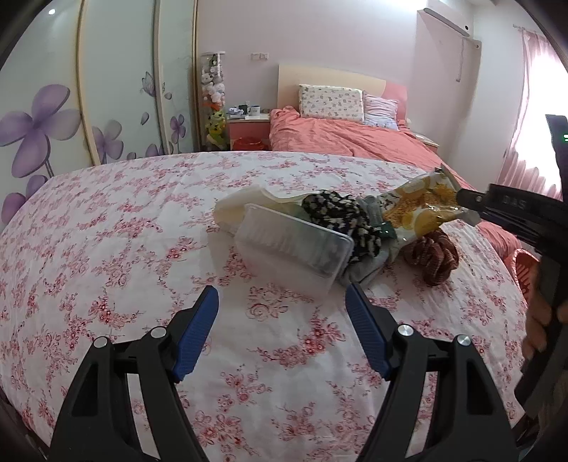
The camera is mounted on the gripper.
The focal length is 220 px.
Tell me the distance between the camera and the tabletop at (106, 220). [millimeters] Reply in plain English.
The z-distance from the camera to the tabletop at (106, 220) is 258 mm.
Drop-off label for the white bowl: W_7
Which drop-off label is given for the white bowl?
The white bowl's drop-off label is W_7.
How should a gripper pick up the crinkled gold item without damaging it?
Pinch it lightly by an edge so that it isn't crushed or torn.
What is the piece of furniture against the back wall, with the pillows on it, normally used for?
Sleeping
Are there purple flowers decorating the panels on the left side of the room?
Yes, there are.
